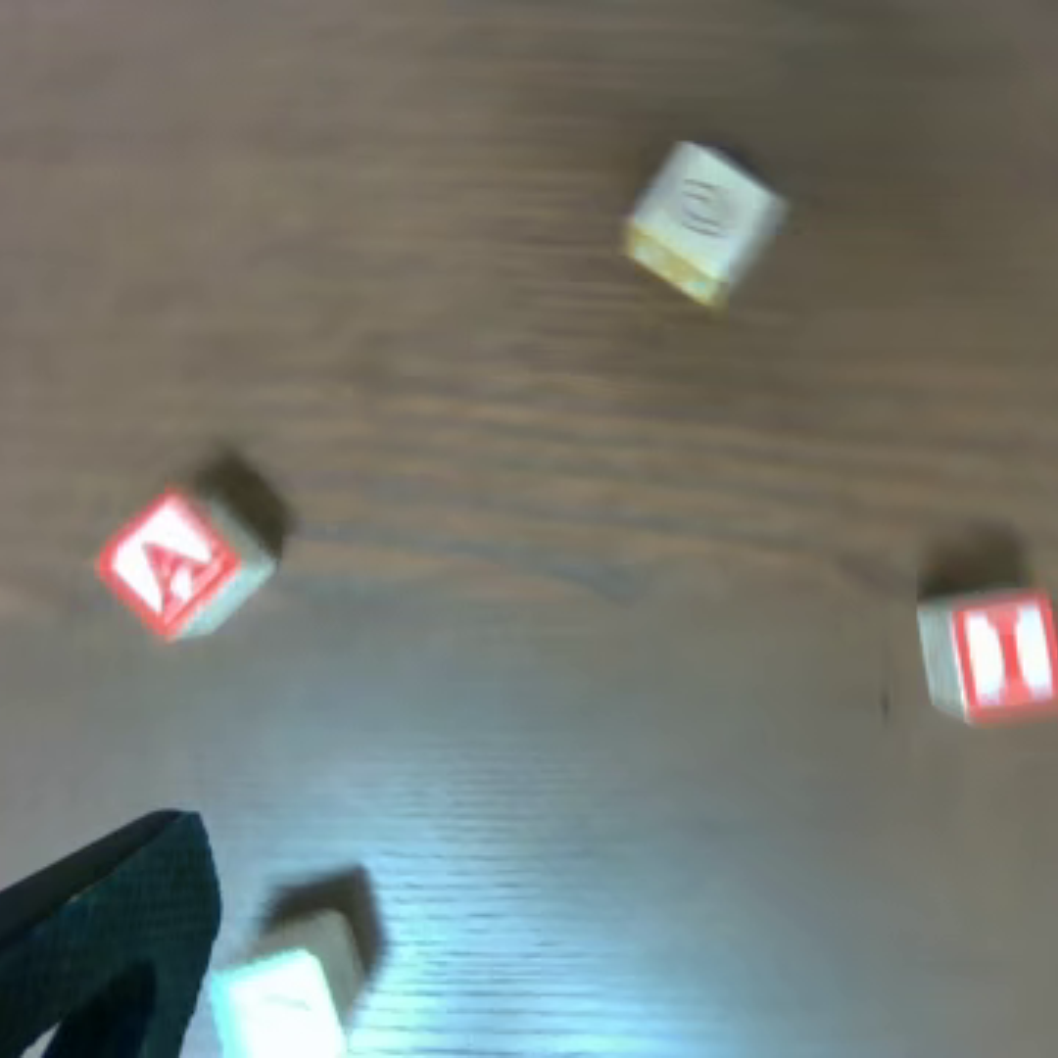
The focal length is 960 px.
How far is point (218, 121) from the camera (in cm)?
29.9
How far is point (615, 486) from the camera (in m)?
0.299
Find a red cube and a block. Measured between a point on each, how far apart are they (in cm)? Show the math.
Red cube: at (186, 562), depth: about 26.1 cm
Block: at (703, 221), depth: about 27.4 cm
Difference across the image: about 17.3 cm
Depth difference = 27.4 - 26.1 = 1.3 cm
Distance = sqrt(difference across the image^2 + depth difference^2) = sqrt(17.3^2 + 1.3^2) = 17.3 cm
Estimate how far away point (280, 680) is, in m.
0.292
